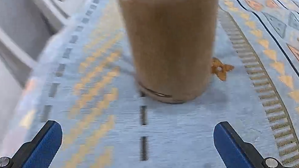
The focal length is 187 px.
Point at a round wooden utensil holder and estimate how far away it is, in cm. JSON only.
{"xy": [170, 46], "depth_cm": 14.8}
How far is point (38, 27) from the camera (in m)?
1.017
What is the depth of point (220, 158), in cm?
14.6
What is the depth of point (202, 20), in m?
0.137
